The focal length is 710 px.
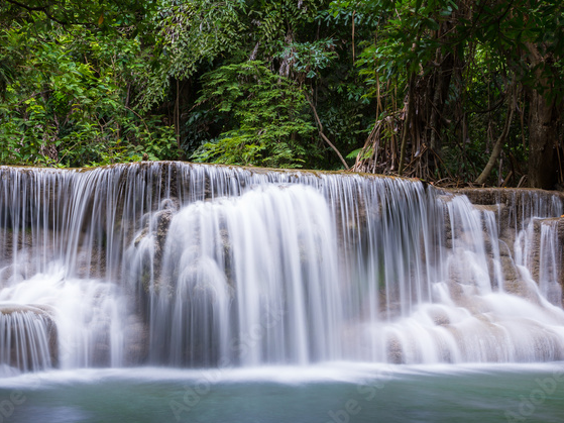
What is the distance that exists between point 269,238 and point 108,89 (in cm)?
641

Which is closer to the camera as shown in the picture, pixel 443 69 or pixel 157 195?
pixel 157 195

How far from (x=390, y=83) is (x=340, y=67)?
7543 millimetres

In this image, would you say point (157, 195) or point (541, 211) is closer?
point (157, 195)

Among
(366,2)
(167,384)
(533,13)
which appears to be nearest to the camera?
(533,13)

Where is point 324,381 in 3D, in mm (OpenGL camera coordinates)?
(461, -1847, -7741)

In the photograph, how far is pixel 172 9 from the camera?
690 inches

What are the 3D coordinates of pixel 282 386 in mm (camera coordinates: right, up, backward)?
(0, -1826, -7430)

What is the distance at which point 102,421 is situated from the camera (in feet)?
18.5

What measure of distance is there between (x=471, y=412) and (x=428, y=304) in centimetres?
441

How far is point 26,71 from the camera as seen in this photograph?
41.8 ft

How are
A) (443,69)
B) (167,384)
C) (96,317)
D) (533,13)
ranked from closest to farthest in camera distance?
1. (533,13)
2. (167,384)
3. (96,317)
4. (443,69)

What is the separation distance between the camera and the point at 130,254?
9294 millimetres

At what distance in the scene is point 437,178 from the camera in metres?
13.5

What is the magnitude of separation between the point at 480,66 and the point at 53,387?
10.5 metres

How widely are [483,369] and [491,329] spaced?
999mm

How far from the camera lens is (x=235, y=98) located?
1794cm

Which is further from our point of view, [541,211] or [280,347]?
[541,211]

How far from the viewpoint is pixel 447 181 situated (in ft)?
44.3

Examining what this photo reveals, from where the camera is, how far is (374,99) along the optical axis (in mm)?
17796

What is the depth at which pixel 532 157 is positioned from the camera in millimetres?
12947

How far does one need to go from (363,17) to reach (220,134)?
5.18m

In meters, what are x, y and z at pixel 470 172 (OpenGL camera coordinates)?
(4.17, 0.86, -15.85)
